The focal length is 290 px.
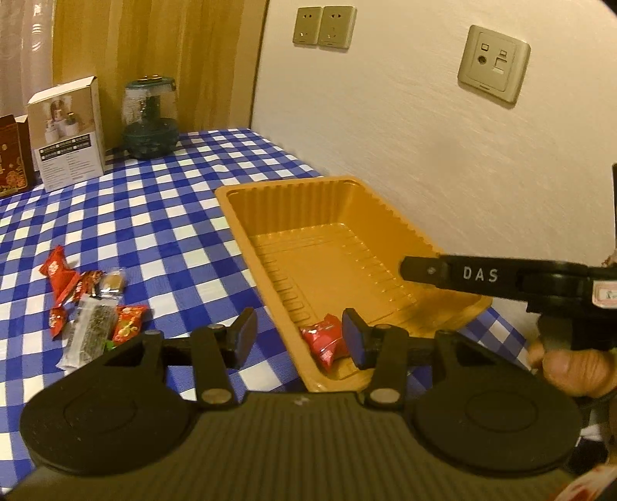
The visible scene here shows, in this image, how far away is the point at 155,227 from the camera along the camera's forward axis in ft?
1.17

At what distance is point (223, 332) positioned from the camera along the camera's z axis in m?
0.10

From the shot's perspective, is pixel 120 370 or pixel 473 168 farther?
pixel 473 168

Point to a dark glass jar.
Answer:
[150,115]

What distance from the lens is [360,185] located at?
1.313 ft

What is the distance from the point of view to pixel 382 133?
0.41 meters

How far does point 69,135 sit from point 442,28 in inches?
24.01

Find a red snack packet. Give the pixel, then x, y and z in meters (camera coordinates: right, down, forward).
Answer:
(324, 340), at (0.019, 0.078, 0.222)

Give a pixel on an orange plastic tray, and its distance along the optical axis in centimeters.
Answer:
(328, 200), 40.4 centimeters

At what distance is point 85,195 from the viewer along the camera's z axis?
389mm

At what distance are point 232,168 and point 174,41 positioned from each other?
34.2 centimetres

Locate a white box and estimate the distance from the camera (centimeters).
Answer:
(67, 130), 35.0 centimeters

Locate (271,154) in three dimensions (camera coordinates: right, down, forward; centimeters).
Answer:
(-6.2, -19.2, 60.0)

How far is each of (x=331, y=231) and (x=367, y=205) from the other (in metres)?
0.06

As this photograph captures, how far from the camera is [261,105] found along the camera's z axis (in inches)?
26.42

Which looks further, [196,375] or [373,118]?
[373,118]

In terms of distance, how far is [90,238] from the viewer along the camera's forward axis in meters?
0.32

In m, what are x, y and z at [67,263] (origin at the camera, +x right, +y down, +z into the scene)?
(-0.272, 0.023, 0.255)

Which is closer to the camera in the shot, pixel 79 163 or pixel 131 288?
pixel 131 288

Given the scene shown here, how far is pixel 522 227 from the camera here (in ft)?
0.90

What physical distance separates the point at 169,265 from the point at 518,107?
451 millimetres
